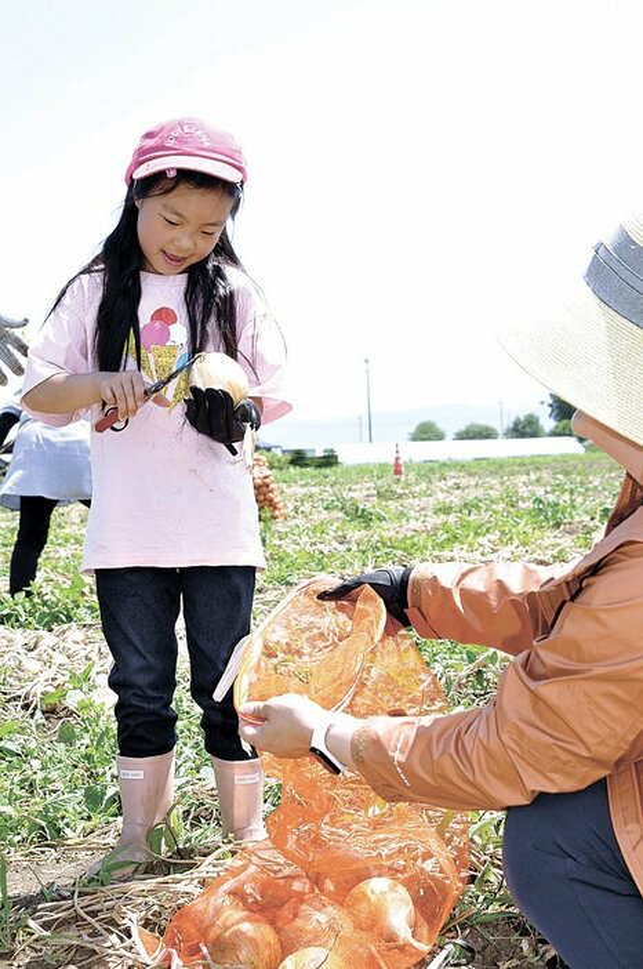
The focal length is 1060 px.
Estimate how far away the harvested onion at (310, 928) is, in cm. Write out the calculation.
Edge pixels: (274, 924), (347, 924)
Physical size ≈ 12.6 cm
Size in the image = 347 − 274 = 73 px
Distance from the camera = focal length × physical size ÷ size in the image = 1060 × 12.6 ÷ 73 = 183.0 cm
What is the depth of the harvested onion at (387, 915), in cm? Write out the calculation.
Edge pixels: (372, 877), (423, 955)
Physical size ≈ 16.1 cm
Size in the image = √((423 − 372)² + (955 − 877)²) = 93 px
Distance from the camera = focal length × physical size ÷ size in the image = 1060 × 16.1 ÷ 93 = 183.5 cm
